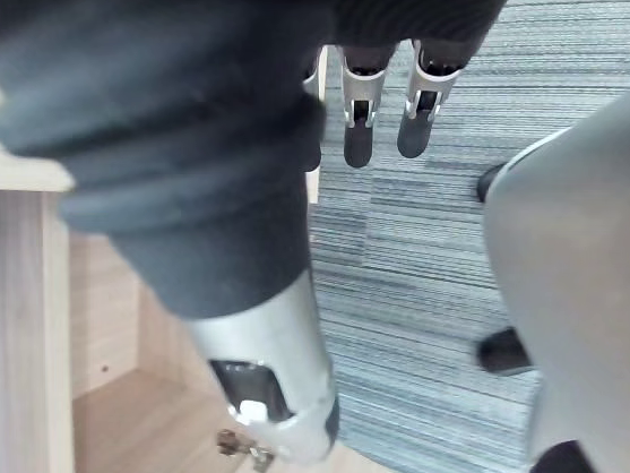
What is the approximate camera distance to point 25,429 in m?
0.29

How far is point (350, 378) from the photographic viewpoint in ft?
2.21

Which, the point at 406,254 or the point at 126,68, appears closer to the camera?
the point at 126,68

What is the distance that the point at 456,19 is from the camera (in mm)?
67

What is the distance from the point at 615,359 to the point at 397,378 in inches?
22.03

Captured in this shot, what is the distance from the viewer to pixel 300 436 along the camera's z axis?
0.252ft

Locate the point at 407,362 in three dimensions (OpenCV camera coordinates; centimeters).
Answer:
(16.9, 23.2, 62.9)

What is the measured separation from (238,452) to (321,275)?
33.1 cm

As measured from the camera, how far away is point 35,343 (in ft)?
0.89

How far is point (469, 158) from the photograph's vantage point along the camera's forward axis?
56.2 cm

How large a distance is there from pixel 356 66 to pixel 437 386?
0.62 meters

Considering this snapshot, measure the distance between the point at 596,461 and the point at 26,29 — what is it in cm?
20.4

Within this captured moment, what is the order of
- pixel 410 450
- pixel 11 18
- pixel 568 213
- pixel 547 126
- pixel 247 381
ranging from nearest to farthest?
1. pixel 11 18
2. pixel 247 381
3. pixel 568 213
4. pixel 547 126
5. pixel 410 450

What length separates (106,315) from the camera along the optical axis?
69.0cm

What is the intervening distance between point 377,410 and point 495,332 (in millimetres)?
268

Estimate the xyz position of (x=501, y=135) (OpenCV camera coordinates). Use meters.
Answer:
(0.292, -0.159, 0.542)

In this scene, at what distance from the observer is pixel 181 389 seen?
683 millimetres

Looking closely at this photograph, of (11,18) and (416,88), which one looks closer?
(11,18)

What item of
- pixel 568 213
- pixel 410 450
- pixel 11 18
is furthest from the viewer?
pixel 410 450

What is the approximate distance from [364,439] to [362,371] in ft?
0.46

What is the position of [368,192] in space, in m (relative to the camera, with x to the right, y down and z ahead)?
(0.096, -0.080, 0.631)

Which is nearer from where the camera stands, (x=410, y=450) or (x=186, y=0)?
(x=186, y=0)

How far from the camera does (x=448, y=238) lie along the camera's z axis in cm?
58.5
